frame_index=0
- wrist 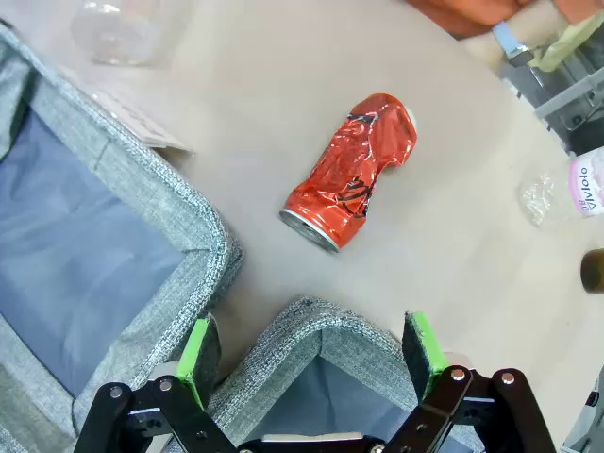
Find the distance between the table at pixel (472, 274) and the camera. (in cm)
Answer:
28.2 centimeters
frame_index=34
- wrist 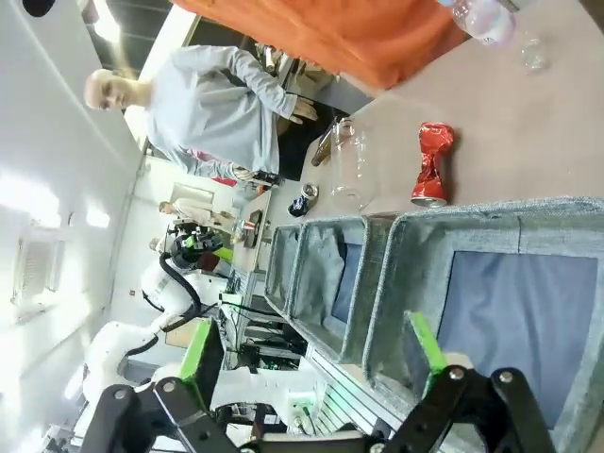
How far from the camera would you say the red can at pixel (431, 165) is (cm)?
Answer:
44.7 centimeters
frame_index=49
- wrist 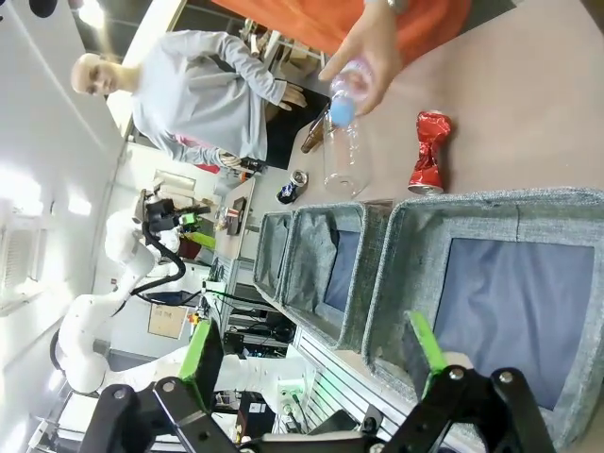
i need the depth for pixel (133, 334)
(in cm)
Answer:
475.8 centimeters
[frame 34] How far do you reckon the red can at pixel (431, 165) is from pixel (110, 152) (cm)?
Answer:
423.4 centimeters
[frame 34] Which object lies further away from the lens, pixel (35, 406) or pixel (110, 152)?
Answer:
Pixel (110, 152)
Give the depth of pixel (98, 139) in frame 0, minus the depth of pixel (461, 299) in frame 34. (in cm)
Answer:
-16.2 centimeters
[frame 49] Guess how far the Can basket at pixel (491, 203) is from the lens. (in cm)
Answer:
29.5 centimeters
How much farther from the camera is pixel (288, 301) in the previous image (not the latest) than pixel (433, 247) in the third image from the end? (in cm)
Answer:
46.3 centimeters
